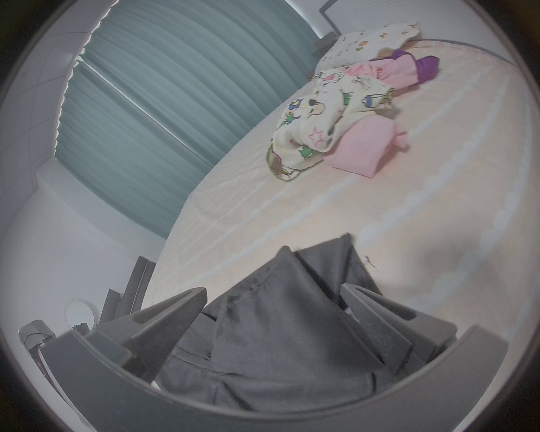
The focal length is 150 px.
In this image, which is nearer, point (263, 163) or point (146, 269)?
point (263, 163)

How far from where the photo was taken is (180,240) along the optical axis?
2.164 feet

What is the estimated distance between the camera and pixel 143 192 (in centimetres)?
158.7

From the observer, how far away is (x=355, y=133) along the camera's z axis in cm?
15.8

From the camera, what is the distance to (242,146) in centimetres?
87.4

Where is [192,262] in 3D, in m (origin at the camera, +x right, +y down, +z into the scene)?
(-0.230, 0.138, 0.391)

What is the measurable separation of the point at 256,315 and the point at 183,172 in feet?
5.983

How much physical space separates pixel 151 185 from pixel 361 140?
2.185m

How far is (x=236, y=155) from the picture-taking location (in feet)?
2.689

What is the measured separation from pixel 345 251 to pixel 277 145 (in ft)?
0.603

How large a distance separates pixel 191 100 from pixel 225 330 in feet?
5.510

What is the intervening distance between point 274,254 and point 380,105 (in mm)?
265

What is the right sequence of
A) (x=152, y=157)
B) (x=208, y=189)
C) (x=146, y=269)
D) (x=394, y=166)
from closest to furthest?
1. (x=394, y=166)
2. (x=208, y=189)
3. (x=152, y=157)
4. (x=146, y=269)

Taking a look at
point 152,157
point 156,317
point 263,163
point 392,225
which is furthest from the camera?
point 152,157

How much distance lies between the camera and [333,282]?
114 mm

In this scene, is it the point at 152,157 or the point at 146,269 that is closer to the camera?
the point at 152,157

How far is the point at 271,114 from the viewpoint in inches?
35.42

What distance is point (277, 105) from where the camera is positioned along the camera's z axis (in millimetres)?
1206

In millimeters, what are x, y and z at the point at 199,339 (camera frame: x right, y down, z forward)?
(-111, 193, 173)

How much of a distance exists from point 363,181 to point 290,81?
1.537m

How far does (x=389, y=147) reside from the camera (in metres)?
0.134

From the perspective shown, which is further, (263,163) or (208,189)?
(208,189)

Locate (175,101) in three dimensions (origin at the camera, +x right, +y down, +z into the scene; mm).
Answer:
(-906, -1100, 1025)
